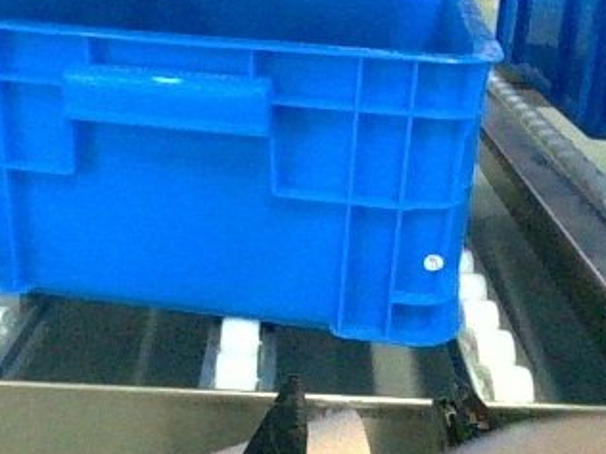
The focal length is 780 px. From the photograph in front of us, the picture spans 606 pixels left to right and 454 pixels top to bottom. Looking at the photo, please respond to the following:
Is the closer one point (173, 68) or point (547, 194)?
point (173, 68)

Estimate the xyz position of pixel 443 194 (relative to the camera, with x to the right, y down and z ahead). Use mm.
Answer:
(71, -17, 385)

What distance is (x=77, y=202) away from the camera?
1.363ft

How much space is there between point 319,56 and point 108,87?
0.332ft

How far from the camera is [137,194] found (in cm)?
40.7

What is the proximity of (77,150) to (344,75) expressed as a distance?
145 millimetres

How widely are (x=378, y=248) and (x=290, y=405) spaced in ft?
0.97

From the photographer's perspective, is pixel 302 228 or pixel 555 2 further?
pixel 555 2

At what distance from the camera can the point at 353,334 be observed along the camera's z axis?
1.367 ft

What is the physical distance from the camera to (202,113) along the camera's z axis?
36.1cm

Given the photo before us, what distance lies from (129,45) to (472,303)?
26.0 cm

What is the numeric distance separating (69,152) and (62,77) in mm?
39

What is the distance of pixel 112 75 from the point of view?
0.37 m

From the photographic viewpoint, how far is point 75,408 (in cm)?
34.9

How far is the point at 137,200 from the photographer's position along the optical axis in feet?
1.34

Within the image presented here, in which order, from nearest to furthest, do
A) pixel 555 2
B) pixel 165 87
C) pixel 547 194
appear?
pixel 165 87 → pixel 547 194 → pixel 555 2

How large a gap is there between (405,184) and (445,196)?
0.02 m

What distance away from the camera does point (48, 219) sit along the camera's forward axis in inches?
16.64

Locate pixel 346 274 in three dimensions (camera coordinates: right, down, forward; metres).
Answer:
(0.023, 0.025, 0.403)

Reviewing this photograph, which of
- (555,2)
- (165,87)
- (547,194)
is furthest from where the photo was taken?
(555,2)

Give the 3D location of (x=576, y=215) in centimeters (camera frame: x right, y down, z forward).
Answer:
(20.4, -0.9, 57.1)

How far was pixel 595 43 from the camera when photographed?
806 millimetres
